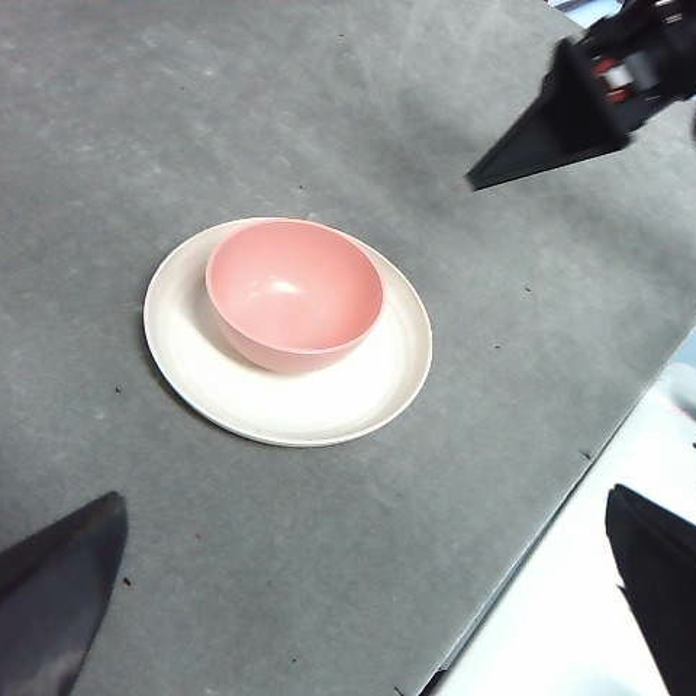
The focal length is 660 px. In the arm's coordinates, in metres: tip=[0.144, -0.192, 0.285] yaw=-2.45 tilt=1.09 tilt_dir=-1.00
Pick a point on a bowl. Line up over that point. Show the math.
Bowl: pixel (293, 290)
Spot straight below the gripper: below the image
Offset right in the image ≈ -0.005 m
Offset up in the image ≈ 0.304 m
Image right, in the arm's axes = (cos(yaw), sin(yaw)) = (cos(-2.45), sin(-2.45)) = (-0.770, -0.638)
Image up, in the arm's axes = (-sin(yaw), cos(yaw)) = (0.638, -0.770)
Move = offset right × image right + offset up × image up = -0.005 × (-0.770, -0.638) + 0.304 × (0.638, -0.770) = (0.198, -0.231) m
New position = tip + move = (0.144, -0.192) + (0.198, -0.231) = (0.342, -0.423) m
Distance to move = √(0.198² + (-0.231)²) = 0.304 m
Lined up before the move (within 0.02 m)? 0.304 ≥ 0.02, so no
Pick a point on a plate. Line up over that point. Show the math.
Plate: pixel (331, 413)
Spot straight below the gripper: below the image
Offset right in the image ≈ 0.028 m
Offset up in the image ≈ 0.201 m
Image right, in the arm's axes = (cos(yaw), sin(yaw)) = (cos(-2.45), sin(-2.45)) = (-0.770, -0.638)
Image up, in the arm's axes = (-sin(yaw), cos(yaw)) = (0.638, -0.770)
Move = offset right × image right + offset up × image up = 0.028 × (-0.770, -0.638) + 0.201 × (0.638, -0.770) = (0.107, -0.173) m
New position = tip + move = (0.144, -0.192) + (0.107, -0.173) = (0.251, -0.365) m
Distance to move = √(0.107² + (-0.173)²) = 0.203 m
Lined up before the move (within 0.02 m)? 0.203 ≥ 0.02, so no
